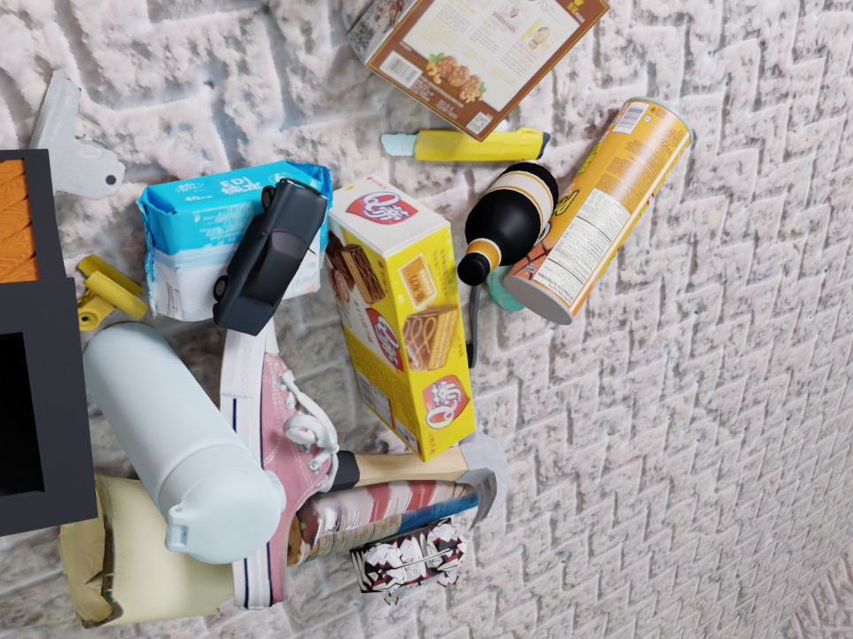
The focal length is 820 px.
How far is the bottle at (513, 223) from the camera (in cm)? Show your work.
Opposite edges: (547, 169), (462, 281)
Physical span across the view ≈ 11.6 cm
Span in pixels = √((547 - 462)² + (281 - 169)²) = 141 px
Distance from the camera = focal length × physical span / span in pixels = 820 × 11.6 / 141 = 67.5 cm
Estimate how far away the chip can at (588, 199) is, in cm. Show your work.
Opposite edges: (666, 107), (530, 310)
Physical span across the view ≈ 23.0 cm
Span in pixels = √((666 - 530)² + (310 - 107)²) = 244 px
Distance from the camera = focal length × physical span / span in pixels = 820 × 23.0 / 244 = 77.3 cm
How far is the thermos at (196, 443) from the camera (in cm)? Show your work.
Opposite edges: (127, 321), (245, 558)
Physical span across the view ≈ 17.7 cm
Span in pixels = √((245 - 127)² + (558 - 321)²) = 265 px
Distance from the camera = focal length × physical span / span in pixels = 820 × 17.7 / 265 = 54.8 cm
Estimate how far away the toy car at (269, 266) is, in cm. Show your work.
Opposite edges: (304, 183), (229, 330)
Physical span across the view ≈ 11.1 cm
Span in pixels = √((304 - 229)² + (330 - 183)²) = 165 px
Distance from the camera = focal length × physical span / span in pixels = 820 × 11.1 / 165 = 55.2 cm
